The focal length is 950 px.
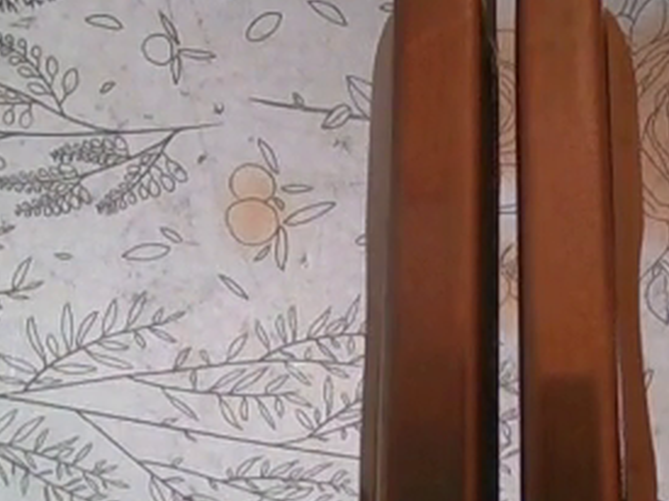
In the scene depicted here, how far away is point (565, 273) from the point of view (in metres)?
0.065

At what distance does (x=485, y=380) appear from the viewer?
0.220 feet

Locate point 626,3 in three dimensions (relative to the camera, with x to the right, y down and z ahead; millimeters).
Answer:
(54, -46, 169)

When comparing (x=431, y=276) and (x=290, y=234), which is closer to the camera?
(x=431, y=276)

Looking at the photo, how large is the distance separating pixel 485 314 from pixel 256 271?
12.8cm

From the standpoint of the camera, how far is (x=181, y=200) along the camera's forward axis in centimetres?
19.0

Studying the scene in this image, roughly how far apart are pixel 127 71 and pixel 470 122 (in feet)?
0.415

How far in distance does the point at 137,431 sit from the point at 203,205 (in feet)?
0.170

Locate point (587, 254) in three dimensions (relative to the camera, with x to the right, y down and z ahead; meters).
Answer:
(0.018, 0.000, 0.065)

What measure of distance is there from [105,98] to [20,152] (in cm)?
2.0

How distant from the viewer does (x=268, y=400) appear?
202 mm

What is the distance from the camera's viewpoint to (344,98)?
181 mm

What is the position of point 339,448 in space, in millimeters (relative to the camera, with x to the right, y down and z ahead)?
(1, 42, 203)

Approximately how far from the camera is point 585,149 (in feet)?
0.219

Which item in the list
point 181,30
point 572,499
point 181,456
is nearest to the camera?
point 572,499

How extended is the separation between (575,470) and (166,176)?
13.8 cm

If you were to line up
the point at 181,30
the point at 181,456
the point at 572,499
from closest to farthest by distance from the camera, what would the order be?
the point at 572,499 → the point at 181,30 → the point at 181,456

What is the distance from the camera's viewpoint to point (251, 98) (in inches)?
7.19

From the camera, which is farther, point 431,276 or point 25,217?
point 25,217

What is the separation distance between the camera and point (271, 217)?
0.621 ft

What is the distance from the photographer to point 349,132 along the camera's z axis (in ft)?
0.599

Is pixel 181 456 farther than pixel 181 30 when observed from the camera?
Yes
